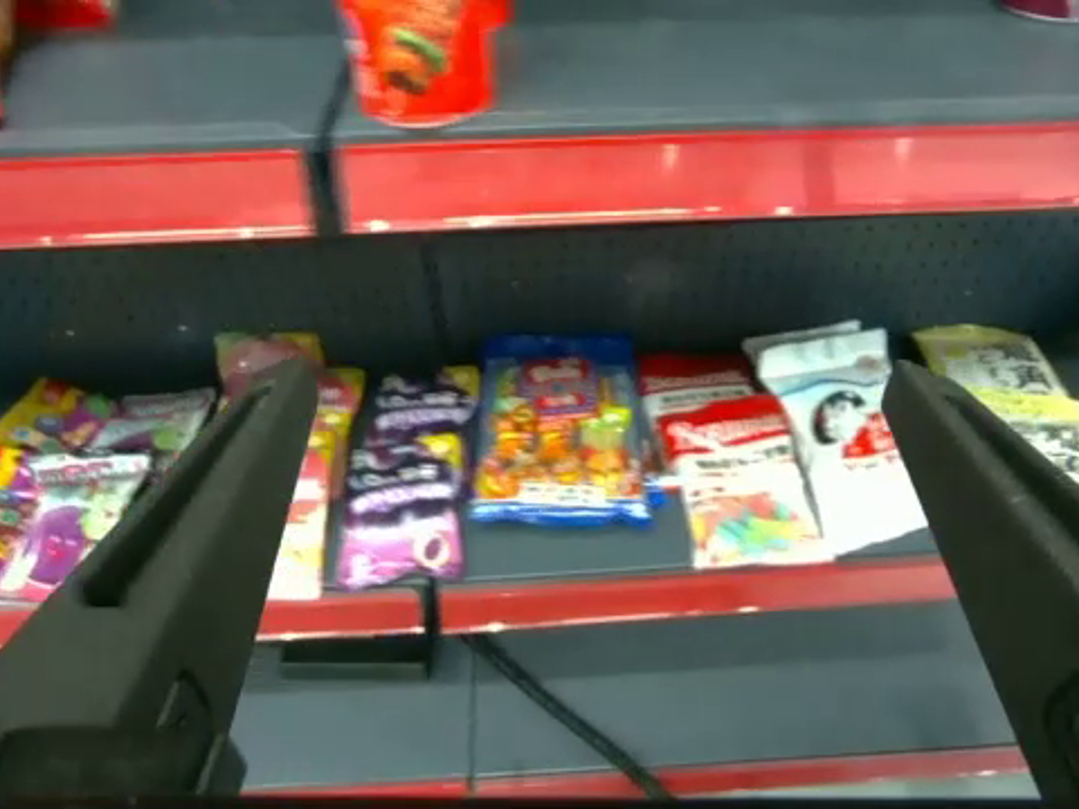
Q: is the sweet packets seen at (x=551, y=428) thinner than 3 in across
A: no
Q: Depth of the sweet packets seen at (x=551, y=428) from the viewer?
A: 70.2 cm
